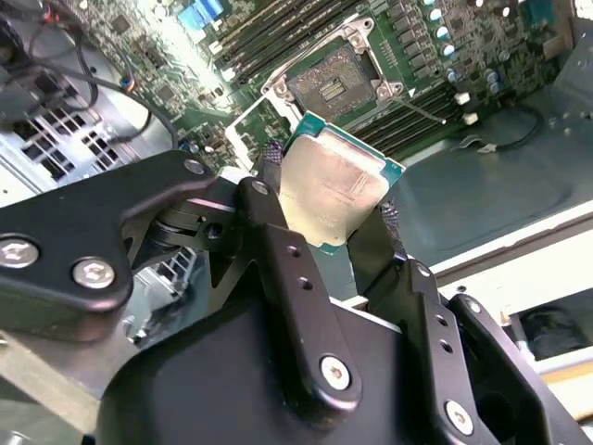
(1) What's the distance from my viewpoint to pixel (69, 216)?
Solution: Approximately 2.7 inches
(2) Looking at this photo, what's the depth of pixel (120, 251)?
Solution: Approximately 2.7 inches
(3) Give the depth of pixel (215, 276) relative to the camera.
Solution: Approximately 4.2 inches
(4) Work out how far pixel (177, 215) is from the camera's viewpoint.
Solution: Approximately 3.9 inches
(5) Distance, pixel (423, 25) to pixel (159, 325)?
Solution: Approximately 13.5 inches
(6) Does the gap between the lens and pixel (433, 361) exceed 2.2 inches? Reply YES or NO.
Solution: YES
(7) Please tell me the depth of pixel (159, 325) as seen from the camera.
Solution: Approximately 13.7 inches
